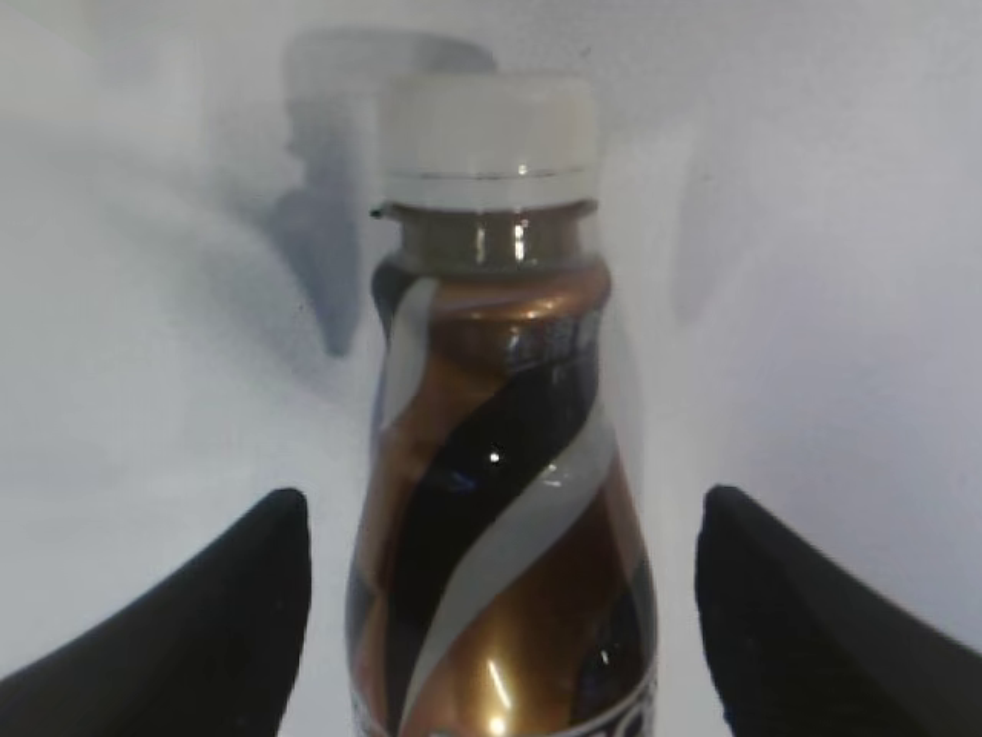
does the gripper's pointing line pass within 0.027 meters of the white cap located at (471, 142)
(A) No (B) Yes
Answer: (A)
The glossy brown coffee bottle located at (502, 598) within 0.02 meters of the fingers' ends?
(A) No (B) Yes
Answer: (B)
